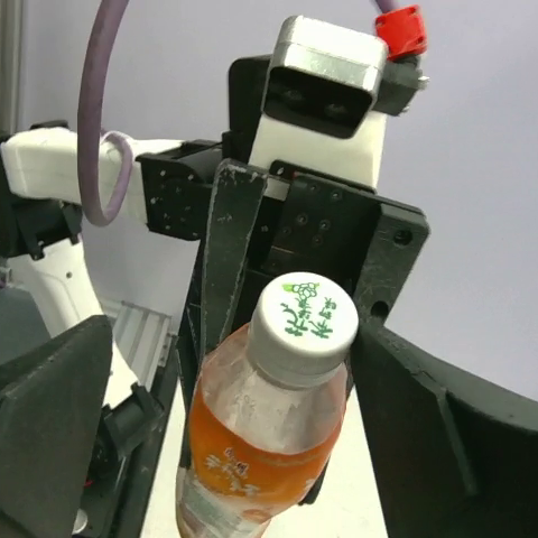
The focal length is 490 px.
[request] To back off from the wide orange bottle at (268, 406), should the gripper slide right or left?
1. left
2. right
[reply] 1.
[request] gripper right or left of the white cap at (304, 324)?
1. right
2. left
[reply] 2.
[request] With the white cap at (304, 324) as the reference, is the wide orange bottle at (268, 406) down or up on screen?
1. down
2. up
[reply] 1.
